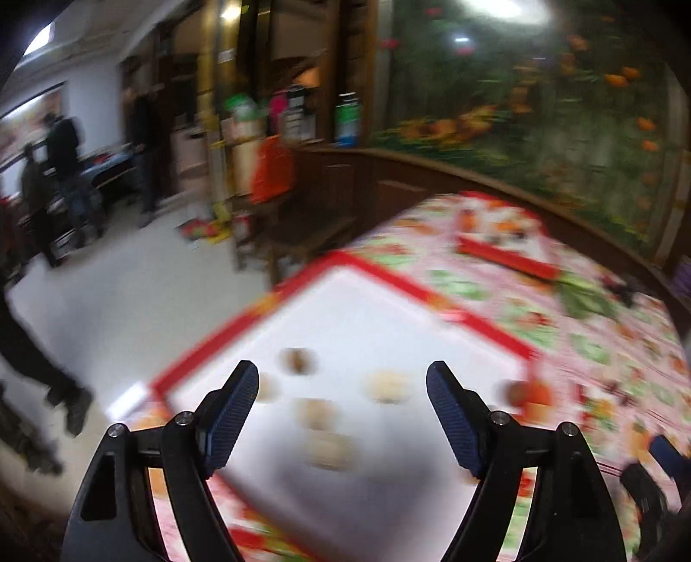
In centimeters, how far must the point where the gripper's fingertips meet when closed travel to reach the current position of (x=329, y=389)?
8.7

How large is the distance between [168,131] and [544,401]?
12.500 ft

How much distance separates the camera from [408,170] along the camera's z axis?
1212 mm

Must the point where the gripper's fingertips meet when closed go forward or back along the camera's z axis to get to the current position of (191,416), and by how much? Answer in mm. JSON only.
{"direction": "back", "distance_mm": 63}

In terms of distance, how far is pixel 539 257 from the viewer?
0.428m

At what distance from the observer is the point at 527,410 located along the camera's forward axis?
0.196 metres

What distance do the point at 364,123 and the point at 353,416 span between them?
1.397m

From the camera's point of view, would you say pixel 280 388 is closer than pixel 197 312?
Yes

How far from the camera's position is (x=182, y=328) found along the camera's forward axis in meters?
1.212

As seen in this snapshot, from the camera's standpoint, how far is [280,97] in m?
1.408

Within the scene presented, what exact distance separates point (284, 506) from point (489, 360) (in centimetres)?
23.3

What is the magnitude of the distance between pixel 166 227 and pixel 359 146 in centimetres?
196.7

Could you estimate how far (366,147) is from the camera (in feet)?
4.184

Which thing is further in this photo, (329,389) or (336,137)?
(336,137)

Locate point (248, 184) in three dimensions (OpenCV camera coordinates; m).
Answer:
(-0.499, -0.574, 1.279)

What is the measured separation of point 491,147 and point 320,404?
52.85 inches

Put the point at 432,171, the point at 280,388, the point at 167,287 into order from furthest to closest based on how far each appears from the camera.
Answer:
the point at 167,287
the point at 432,171
the point at 280,388

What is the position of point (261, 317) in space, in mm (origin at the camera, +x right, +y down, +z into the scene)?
(-76, 23, 244)

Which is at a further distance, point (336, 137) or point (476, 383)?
point (336, 137)

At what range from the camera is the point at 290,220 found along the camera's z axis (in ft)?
4.042

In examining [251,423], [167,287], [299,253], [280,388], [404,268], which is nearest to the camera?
[251,423]

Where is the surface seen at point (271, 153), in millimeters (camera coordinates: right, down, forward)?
(-355, -697, 1178)

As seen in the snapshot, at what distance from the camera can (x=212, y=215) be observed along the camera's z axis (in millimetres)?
2002

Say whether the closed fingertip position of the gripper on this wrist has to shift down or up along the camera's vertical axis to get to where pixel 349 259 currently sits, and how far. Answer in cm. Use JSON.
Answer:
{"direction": "up", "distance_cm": 7.5}

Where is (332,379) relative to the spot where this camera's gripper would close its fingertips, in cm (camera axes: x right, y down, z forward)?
(-0.8, 3.7, 8.3)

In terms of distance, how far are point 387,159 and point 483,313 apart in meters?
1.172

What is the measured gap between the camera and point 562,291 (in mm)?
342
